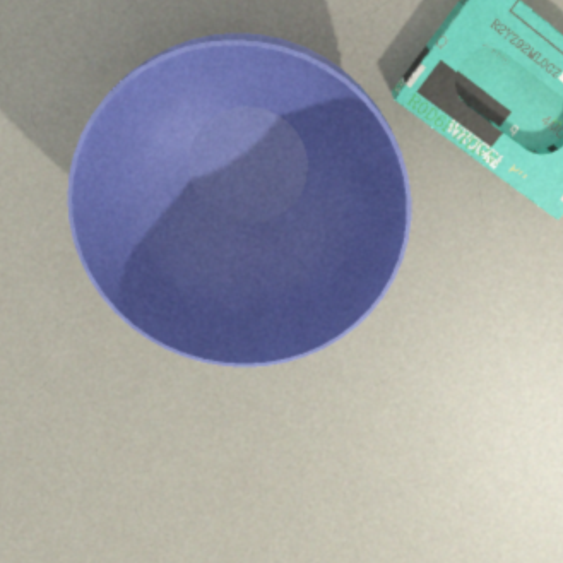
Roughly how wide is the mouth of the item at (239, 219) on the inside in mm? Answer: 130 mm.
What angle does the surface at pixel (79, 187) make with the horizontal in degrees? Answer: 84 degrees.
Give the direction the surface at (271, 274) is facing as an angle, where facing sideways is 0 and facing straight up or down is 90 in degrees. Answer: 47 degrees.
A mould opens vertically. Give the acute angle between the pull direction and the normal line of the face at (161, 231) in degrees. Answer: 43 degrees.
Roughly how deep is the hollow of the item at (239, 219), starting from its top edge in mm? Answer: 66 mm.
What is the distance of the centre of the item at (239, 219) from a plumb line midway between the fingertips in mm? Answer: 36 mm.
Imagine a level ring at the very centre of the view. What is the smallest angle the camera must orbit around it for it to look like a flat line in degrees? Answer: 65 degrees.
